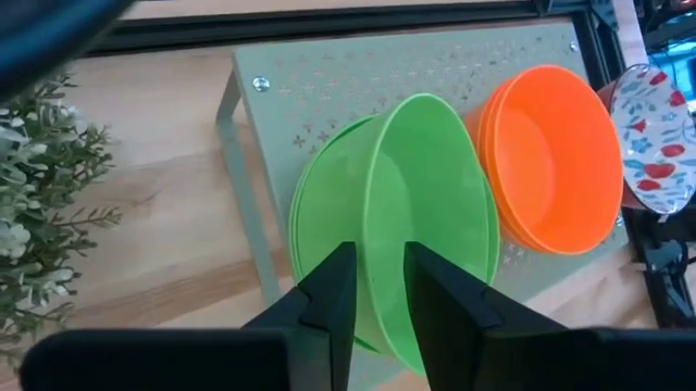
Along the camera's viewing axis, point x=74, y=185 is 7 in out.
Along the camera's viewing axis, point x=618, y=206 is 9 in out.
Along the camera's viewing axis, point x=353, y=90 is 9 in out.
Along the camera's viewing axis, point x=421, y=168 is 7 in out.
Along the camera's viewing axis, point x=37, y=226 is 6 in out.
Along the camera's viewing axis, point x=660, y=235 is 21 in out.
